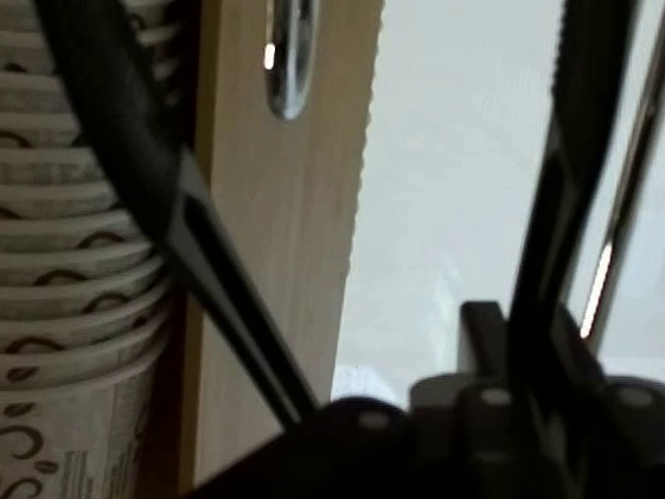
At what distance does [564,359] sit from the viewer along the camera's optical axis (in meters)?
0.140

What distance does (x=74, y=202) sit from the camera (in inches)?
8.61

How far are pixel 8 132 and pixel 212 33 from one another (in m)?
0.055

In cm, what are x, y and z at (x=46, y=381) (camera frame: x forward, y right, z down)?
(23.8, -7.7, 3.6)

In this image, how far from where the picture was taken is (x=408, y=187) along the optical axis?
85.1 cm

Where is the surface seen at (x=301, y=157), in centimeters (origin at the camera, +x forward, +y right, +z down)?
(27.2, -0.9, -2.9)

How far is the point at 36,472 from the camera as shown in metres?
0.252

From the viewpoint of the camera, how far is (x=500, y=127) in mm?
802

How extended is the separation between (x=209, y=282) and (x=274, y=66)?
0.405 feet

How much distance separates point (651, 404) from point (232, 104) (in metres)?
0.147

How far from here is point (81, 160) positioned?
0.213 meters

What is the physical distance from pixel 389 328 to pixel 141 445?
0.651 meters

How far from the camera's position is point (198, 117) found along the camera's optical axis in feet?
0.770

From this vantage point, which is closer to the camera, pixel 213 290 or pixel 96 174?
pixel 213 290

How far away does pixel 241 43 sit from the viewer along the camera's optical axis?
0.751 ft

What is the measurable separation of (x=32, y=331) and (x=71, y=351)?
12 millimetres

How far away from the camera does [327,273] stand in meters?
0.314

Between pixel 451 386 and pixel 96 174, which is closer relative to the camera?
pixel 451 386

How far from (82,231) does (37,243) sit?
11 millimetres

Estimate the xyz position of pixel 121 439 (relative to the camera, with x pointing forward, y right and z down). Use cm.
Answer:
(26.5, -6.4, 5.8)
